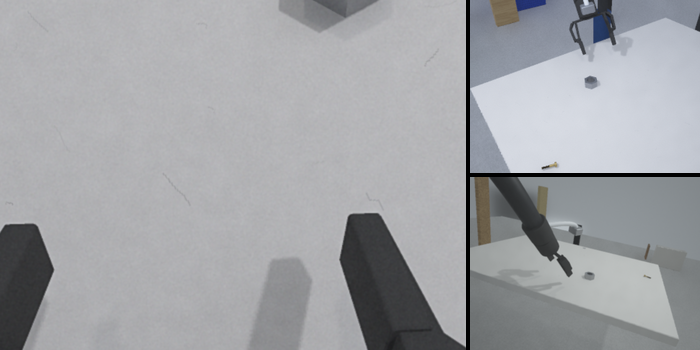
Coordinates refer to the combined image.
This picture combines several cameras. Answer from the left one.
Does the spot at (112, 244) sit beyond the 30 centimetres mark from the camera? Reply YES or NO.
NO
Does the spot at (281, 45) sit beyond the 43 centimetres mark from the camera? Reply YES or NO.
NO
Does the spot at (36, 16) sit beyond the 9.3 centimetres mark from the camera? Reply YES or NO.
YES
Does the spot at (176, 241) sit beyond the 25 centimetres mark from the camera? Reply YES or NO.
NO
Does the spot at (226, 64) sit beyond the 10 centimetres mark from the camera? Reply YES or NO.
YES
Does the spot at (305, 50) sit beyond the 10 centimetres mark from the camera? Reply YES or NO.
YES
